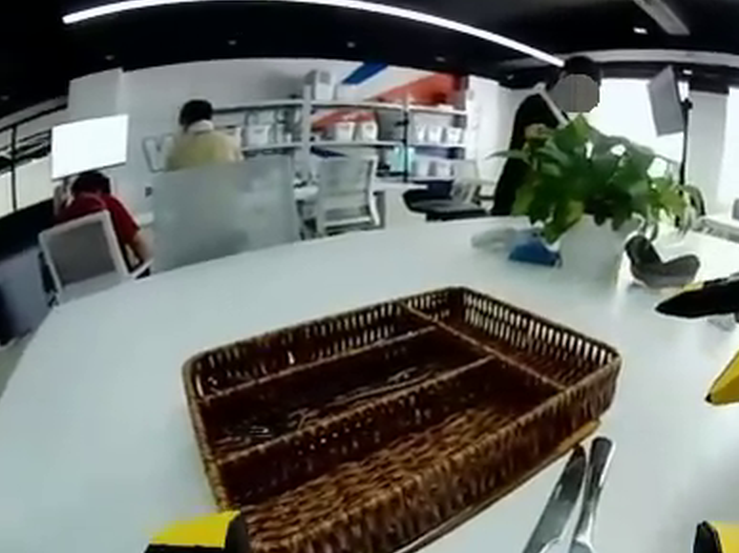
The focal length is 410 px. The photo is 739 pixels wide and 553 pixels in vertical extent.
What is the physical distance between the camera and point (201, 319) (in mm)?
609

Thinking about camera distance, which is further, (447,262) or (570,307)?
(447,262)

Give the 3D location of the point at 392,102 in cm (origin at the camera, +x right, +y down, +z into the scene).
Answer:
(17.7, -218.9, 474.1)

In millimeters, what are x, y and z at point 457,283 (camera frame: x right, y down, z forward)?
(154, 12, 697)

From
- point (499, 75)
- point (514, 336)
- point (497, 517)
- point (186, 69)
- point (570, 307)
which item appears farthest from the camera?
point (499, 75)

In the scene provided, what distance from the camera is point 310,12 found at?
3.53 meters

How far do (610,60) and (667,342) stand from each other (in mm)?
4988

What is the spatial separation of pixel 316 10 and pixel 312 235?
8.056 ft

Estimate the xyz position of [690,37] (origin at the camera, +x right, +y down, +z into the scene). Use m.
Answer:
(3.028, -2.734, 2.665)

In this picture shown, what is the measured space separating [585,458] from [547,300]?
37.7cm

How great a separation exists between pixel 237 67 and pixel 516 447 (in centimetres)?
506.7

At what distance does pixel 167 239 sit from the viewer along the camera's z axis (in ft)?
3.46

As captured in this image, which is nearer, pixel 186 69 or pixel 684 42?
pixel 684 42

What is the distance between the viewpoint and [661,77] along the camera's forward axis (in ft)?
4.74

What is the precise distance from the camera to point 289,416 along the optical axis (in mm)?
337

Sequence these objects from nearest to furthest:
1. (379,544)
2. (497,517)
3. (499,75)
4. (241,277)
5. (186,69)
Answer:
1. (379,544)
2. (497,517)
3. (241,277)
4. (186,69)
5. (499,75)

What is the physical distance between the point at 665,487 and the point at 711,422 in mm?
120

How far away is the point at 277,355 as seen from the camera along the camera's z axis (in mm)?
411

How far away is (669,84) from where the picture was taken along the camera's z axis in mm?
1362

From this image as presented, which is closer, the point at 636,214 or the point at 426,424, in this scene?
the point at 426,424

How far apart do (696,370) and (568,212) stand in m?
0.39

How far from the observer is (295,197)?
119.1 cm

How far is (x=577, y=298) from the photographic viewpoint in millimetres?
595
